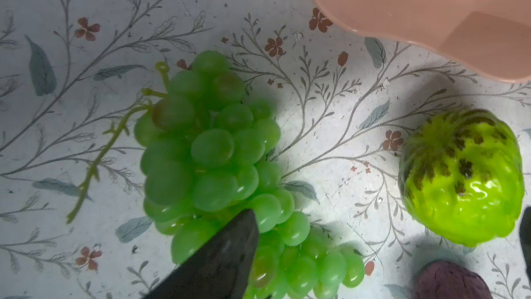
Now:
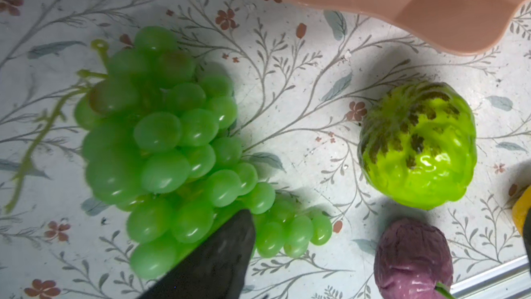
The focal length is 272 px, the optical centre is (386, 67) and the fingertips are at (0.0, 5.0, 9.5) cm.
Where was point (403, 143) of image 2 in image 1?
[451, 168]
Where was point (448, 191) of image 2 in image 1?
[497, 223]
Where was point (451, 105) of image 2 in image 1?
[497, 130]
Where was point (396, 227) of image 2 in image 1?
[434, 270]
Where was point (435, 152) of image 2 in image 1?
[486, 177]
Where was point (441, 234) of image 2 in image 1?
[482, 281]
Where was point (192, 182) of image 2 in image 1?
[234, 205]
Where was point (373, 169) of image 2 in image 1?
[418, 196]
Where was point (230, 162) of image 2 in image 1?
[270, 187]
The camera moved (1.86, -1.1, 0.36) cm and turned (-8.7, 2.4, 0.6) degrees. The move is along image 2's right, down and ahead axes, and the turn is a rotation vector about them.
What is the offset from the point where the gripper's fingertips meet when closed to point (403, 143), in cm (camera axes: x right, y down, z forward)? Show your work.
In image 1: (451, 168)
Lens distortion: small
Without the rotation = (451, 168) rotated by (8.7, -2.4, -0.6) degrees = (437, 122)
Disparity in x = 437 - 403 = 34 px
Pixels from centre = 437 - 386 = 51 px
Depth = (focal length * move right - pixels from centre * move ahead) / disparity = (272 * 1.86 - 51 * 0.36) / 34 = (505.92 - 18.36) / 34 = 487.56 / 34 = 14.3 cm
Right of the camera ~ 0.9 cm
Down from the camera ~ 3.8 cm
Offset = (right, down, depth) - fingertips = (0.9, 3.8, 14.3) - (0.0, 5.0, 9.5) = (0.9, -1.2, 4.8) cm
Between the fingers? no
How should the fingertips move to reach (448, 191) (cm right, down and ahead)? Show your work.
In image 1: (497, 223)
Lens distortion: small
Without the rotation = (497, 223) rotated by (8.7, -2.4, -0.6) degrees = (478, 169)
Disparity in x = 478 - 448 = 30 px
Pixels from centre = 478 - 386 = 92 px
Depth = (focal length * move right - pixels from centre * move ahead) / disparity = (272 * 1.86 - 92 * 0.36) / 30 = (505.92 - 33.12) / 30 = 472.8 / 30 = 15.8 cm
Right of the camera ~ 3.6 cm
Down from the camera ~ 6.7 cm
Offset = (right, down, depth) - fingertips = (3.6, 6.7, 15.8) - (0.0, 5.0, 9.5) = (3.6, 1.7, 6.3) cm
Between the fingers? no
